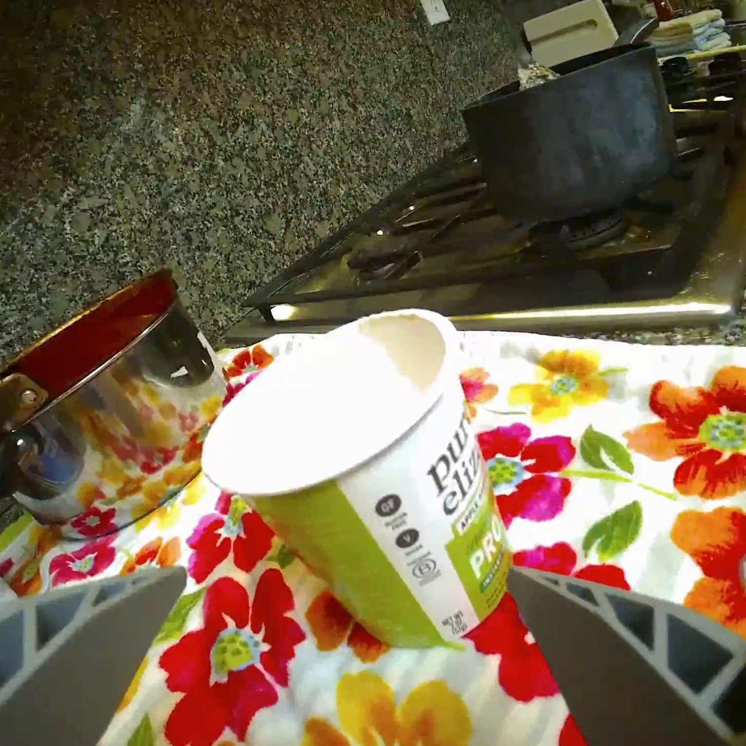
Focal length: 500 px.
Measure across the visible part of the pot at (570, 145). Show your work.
Physical size ≈ 13.5 cm
Opposite edges: (481, 170), (668, 110)
Size in the image = sqrt((668 - 481)^2 + (170 - 110)^2) = 196 px
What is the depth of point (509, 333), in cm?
30.0
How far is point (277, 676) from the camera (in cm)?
18.9
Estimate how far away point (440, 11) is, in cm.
84.7
